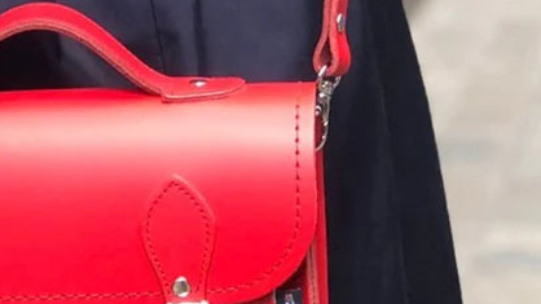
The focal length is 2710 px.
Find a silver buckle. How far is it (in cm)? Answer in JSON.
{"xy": [324, 104], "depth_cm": 117.8}
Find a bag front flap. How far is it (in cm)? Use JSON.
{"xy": [36, 198], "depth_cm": 116.9}
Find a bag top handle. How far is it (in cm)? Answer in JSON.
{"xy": [25, 25], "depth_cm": 113.7}
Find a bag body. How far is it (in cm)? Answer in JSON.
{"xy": [48, 281], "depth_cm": 117.1}
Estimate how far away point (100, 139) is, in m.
1.163
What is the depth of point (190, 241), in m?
1.169
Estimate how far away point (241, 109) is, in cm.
116.6
